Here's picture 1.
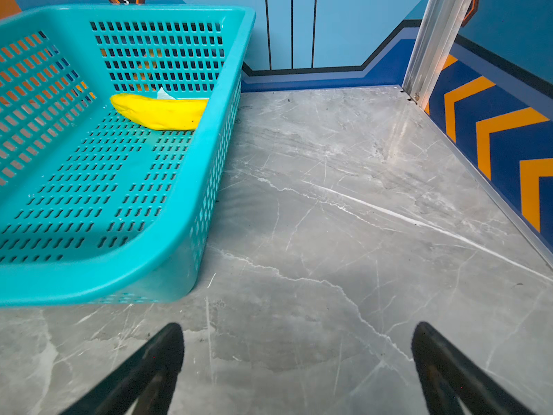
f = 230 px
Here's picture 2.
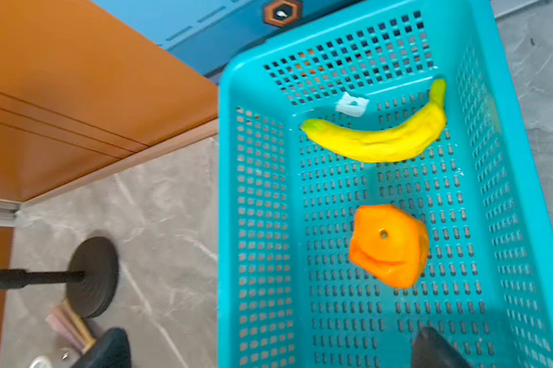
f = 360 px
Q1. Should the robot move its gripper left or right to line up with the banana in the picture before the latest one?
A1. Left.

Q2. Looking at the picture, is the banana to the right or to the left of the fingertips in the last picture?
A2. Right.

